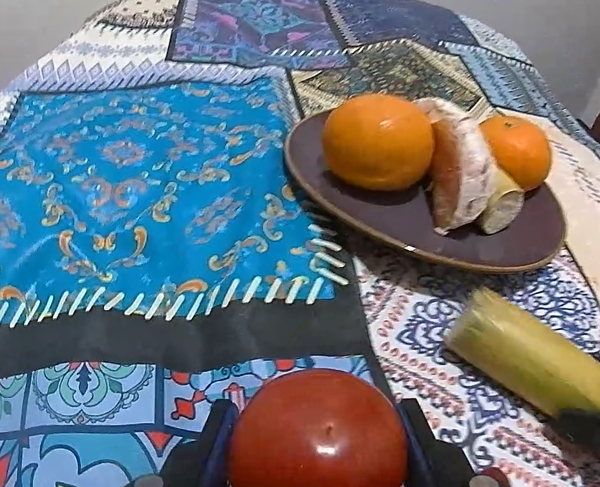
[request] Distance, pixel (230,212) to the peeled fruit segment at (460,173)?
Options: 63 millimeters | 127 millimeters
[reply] 127 millimeters
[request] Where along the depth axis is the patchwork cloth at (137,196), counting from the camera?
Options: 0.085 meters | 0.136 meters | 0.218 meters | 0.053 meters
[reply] 0.218 meters
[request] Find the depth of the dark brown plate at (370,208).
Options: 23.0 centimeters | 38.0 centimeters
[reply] 23.0 centimeters
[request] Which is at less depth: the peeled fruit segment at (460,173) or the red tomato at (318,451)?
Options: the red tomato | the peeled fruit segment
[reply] the red tomato
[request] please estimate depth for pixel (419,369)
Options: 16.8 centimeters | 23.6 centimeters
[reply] 16.8 centimeters
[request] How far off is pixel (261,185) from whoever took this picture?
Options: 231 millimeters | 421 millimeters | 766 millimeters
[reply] 231 millimeters
